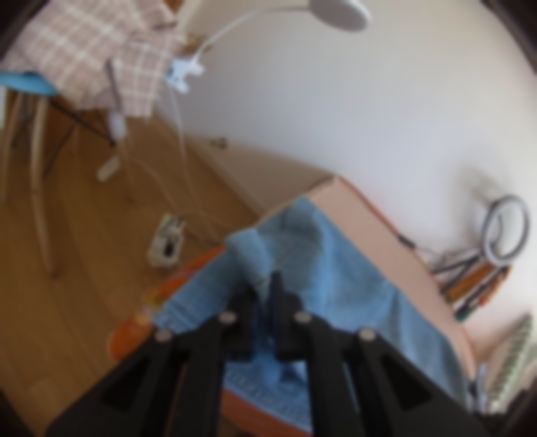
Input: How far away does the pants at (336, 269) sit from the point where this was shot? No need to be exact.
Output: 22 cm
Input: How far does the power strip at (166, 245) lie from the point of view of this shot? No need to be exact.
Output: 43 cm
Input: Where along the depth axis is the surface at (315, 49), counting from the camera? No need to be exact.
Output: 50 cm
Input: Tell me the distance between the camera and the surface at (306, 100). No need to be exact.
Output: 59 cm
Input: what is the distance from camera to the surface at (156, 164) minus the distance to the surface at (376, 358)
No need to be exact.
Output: 64 cm
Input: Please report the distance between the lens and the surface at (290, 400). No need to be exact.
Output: 10 cm
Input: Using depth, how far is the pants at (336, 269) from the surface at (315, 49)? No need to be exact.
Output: 69 cm
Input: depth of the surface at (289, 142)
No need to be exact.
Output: 67 cm
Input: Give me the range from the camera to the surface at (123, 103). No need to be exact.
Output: 18 cm
